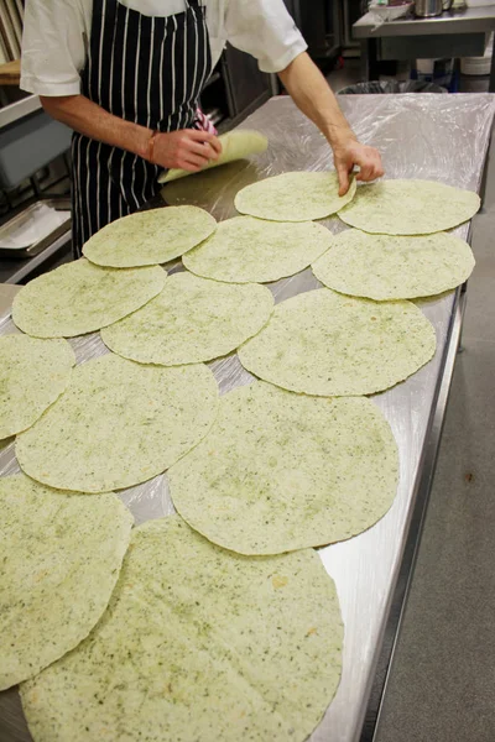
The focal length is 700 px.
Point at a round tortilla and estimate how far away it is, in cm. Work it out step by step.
Pixel: (287, 471)
Edges: (171, 491), (396, 452)
Span in the image = √((396 − 171)² + (491 − 452)²) = 228 px
Actual span ≈ 30.0 cm
Distance = focal length × actual span / span in the image = 700 × 30.0 / 228 = 92.1 cm
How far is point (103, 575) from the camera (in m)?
0.847
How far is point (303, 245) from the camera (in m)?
1.303
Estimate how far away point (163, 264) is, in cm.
132.6
